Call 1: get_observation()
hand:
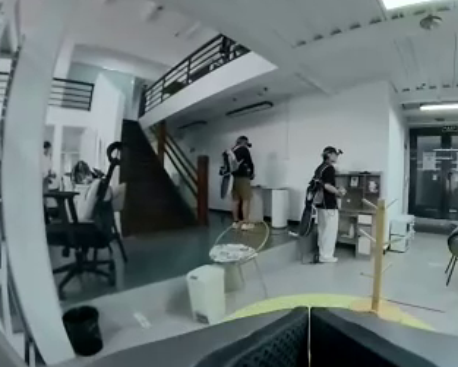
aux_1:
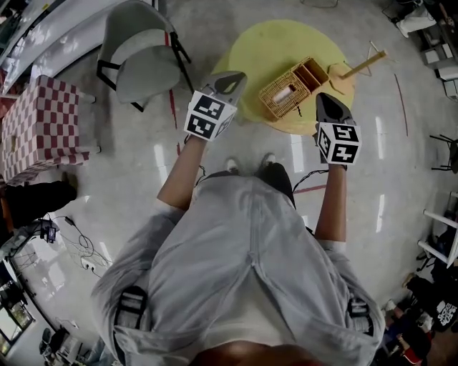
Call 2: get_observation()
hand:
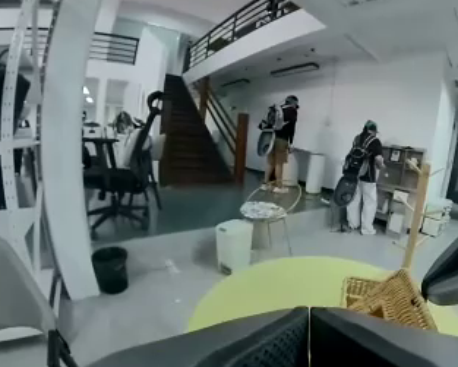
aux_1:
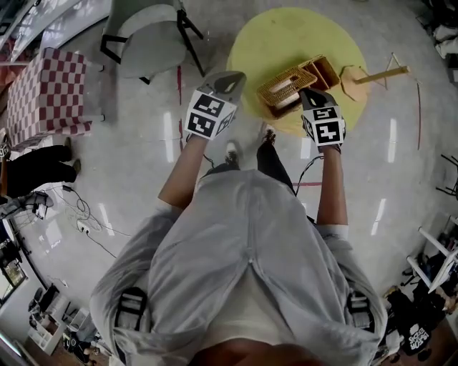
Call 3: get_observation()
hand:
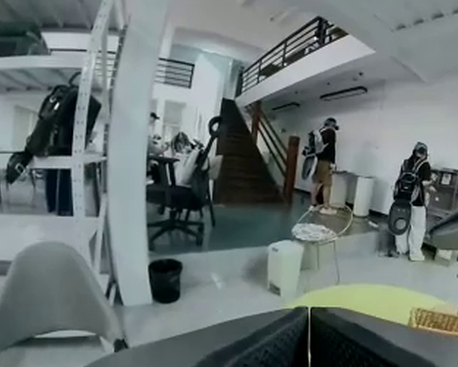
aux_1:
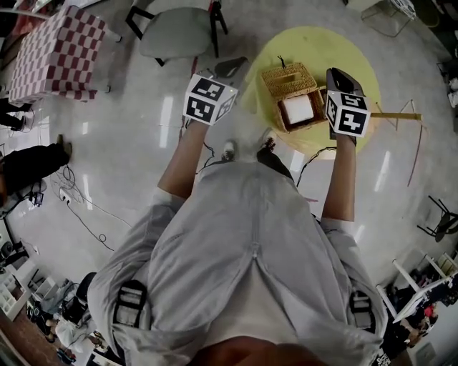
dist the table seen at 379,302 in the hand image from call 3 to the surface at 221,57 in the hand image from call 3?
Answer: roughly 28.9 feet
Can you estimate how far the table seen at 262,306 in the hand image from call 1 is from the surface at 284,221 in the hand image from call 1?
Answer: I get 10.7 feet.
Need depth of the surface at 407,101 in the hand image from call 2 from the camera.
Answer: I'd estimate 7.8 feet.
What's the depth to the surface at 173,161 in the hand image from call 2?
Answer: I'd say 13.8 feet.
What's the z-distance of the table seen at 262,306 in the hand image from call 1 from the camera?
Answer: Roughly 2.1 feet.
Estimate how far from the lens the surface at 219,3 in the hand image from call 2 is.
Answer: The depth is 18.6 feet.
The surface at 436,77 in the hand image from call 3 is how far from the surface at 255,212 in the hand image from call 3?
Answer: I get 11.6 feet.
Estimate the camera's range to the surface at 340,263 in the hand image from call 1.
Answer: It's about 8.4 feet away.
